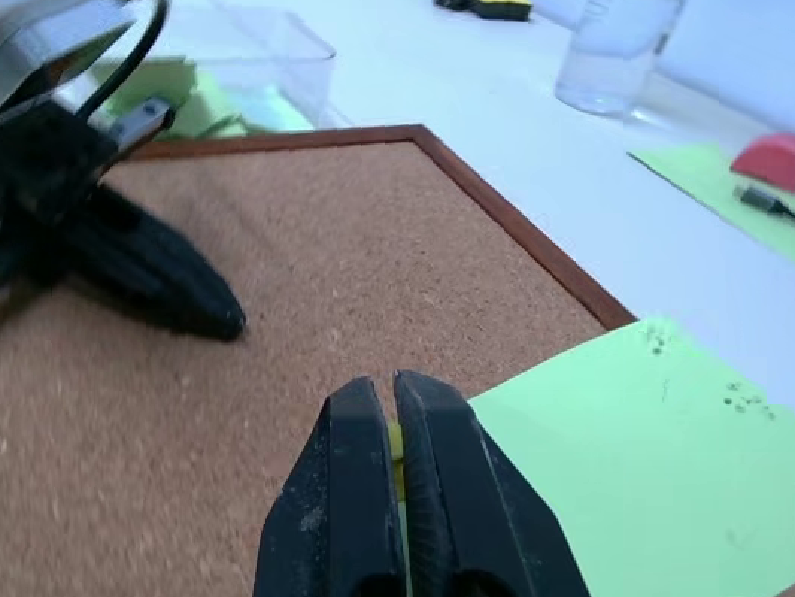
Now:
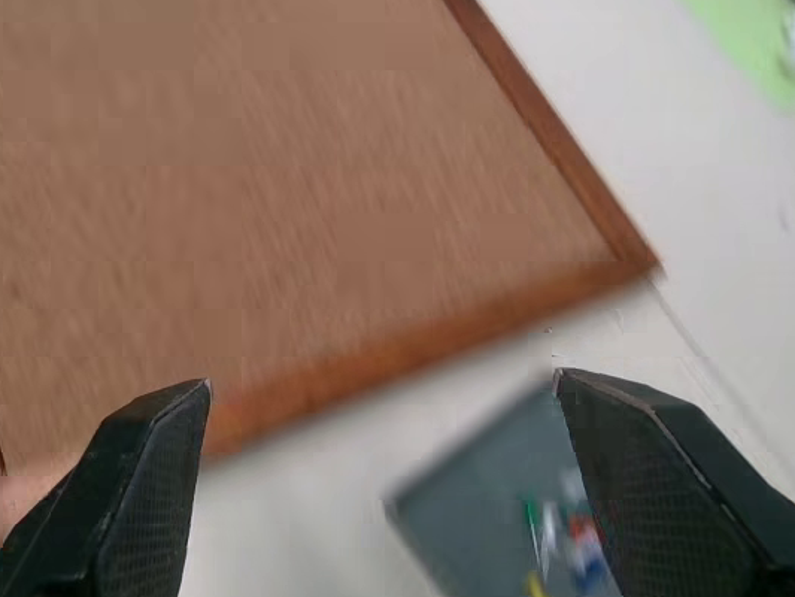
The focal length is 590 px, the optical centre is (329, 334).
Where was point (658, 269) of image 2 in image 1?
out of view
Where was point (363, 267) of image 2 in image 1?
out of view
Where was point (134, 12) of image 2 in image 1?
[251, 381]
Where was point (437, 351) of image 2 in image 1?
out of view
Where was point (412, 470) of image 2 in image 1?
out of view
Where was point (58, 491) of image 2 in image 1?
on the gripper
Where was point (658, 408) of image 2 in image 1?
on the gripper
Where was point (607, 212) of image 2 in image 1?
out of view
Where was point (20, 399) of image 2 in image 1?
out of view
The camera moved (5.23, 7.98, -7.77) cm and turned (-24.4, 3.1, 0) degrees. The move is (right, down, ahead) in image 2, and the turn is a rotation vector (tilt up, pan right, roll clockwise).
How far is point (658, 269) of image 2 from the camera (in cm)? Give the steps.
In image 1: out of view, so can't triangulate
Estimated depth ≈ 27.8 cm
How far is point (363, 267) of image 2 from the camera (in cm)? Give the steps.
In image 1: out of view, so can't triangulate
Estimated depth ≈ 23.8 cm
